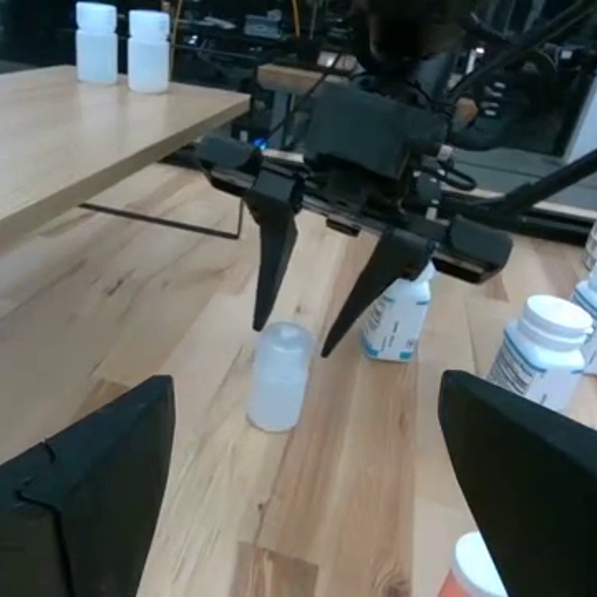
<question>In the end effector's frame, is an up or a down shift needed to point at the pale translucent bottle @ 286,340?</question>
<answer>down</answer>
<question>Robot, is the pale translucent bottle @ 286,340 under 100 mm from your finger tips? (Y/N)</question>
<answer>N</answer>
